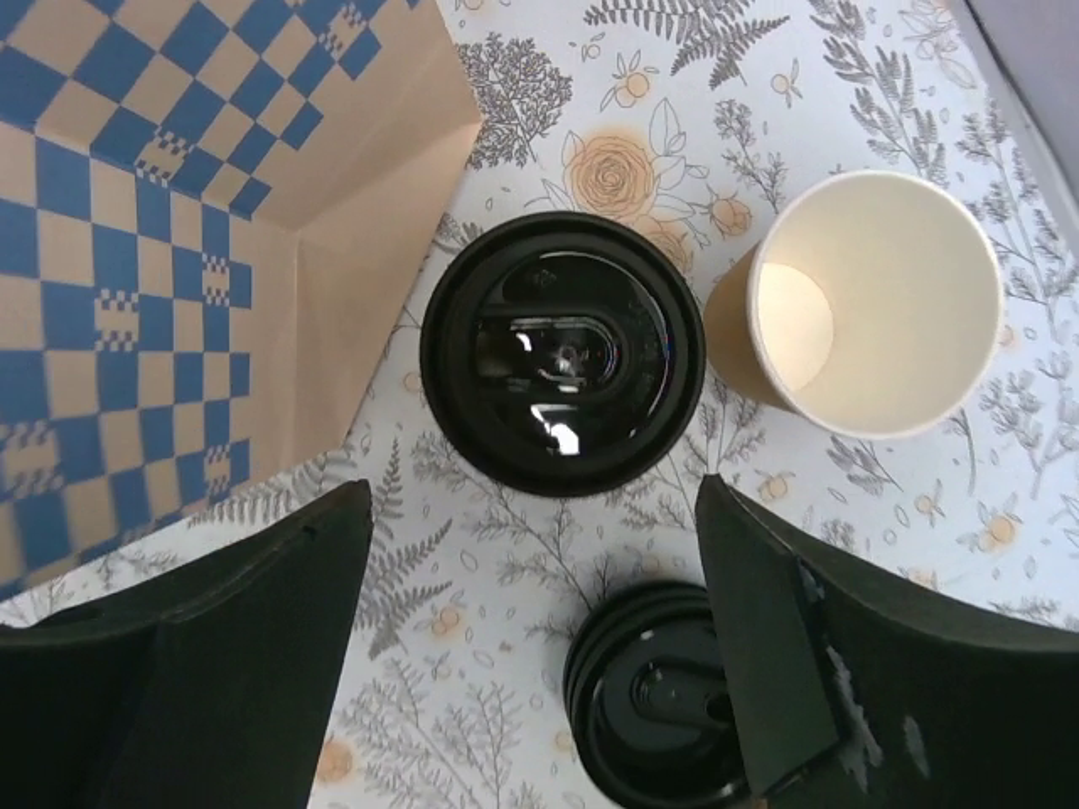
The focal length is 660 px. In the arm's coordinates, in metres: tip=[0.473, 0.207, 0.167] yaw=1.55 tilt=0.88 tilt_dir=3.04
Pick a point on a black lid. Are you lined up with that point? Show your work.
Black lid: at (563, 337)
Going straight down, the gripper lands at: (520, 477)
Gap right in the picture ≈ 0.012 m
Gap up in the picture ≈ 0.040 m
Picture right, in the arm's axes = (cos(yaw), sin(yaw)) = (cos(1.55), sin(1.55)) = (0.021, 1.000)
Picture up, in the arm's axes = (-sin(yaw), cos(yaw)) = (-1.000, 0.021)
Move = gap right × picture right + gap up × picture up = 0.012 × (0.021, 1.000) + 0.040 × (-1.000, 0.021) = (-0.040, 0.013) m
New position = tip + move = (0.473, 0.207) + (-0.040, 0.013) = (0.433, 0.220) m
Distance to move = √((-0.040)² + 0.013²) = 0.042 m
Lined up (within 0.02 m)? 0.042 ≥ 0.02, so no
